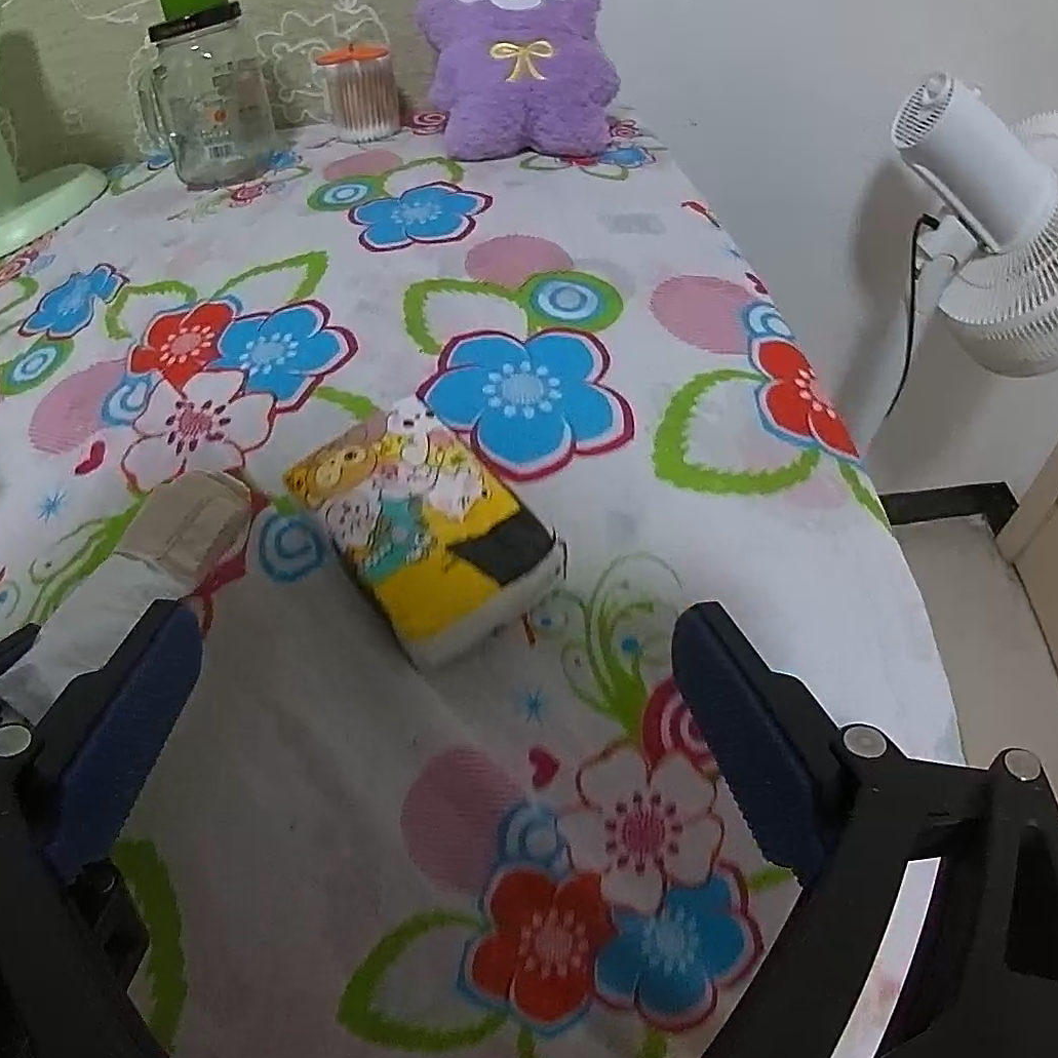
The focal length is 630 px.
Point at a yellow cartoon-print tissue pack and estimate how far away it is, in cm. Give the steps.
Location: (429, 544)
Endpoints: (355, 579), (495, 477)
Apparent size = sqrt((495 - 355)^2 + (579 - 477)^2) = 173 px
Physical size: about 4.8 cm
Distance from the camera = focal length * physical size / apparent size = 630 * 4.8 / 173 = 17.5 cm
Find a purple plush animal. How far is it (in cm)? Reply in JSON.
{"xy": [518, 39], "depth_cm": 37.5}
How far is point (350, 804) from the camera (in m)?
0.136
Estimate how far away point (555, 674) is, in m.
0.157
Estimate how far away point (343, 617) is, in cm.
17.6
